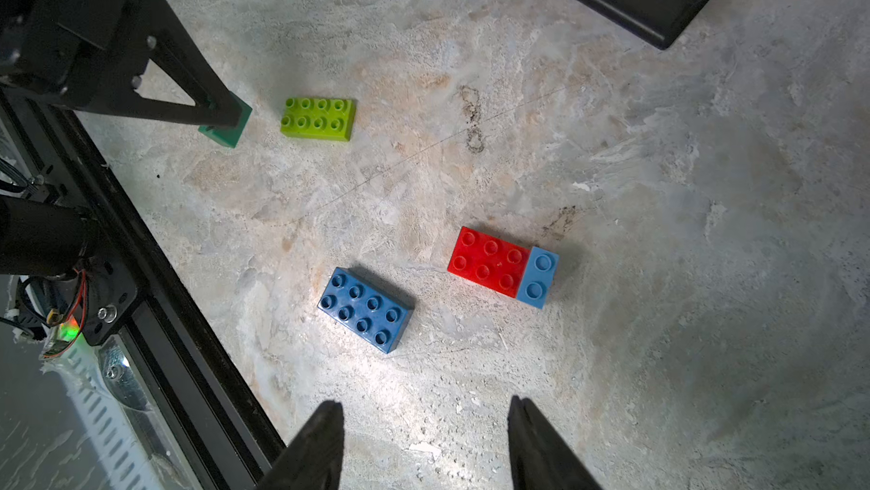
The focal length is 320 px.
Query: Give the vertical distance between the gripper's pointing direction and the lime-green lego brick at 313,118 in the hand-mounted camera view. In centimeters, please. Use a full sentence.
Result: On the wrist cam picture, the lime-green lego brick at 313,118 is away from where the fingers aim, vertically, by 4.7 centimeters up.
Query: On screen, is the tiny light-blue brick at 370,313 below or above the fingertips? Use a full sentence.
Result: In the picture, the tiny light-blue brick at 370,313 is above the fingertips.
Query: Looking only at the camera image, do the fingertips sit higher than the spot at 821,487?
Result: Yes.
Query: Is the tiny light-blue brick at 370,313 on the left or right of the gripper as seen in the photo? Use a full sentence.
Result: Horizontally, the tiny light-blue brick at 370,313 is offset from the gripper to the left.
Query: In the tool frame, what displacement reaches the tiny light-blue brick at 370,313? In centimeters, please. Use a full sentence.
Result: Measured from the fingertips in the gripper's frame, the tiny light-blue brick at 370,313 lies 3.4 centimeters left, 6.0 centimeters down and 11.6 centimeters forward.
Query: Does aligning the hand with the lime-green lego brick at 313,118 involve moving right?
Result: No
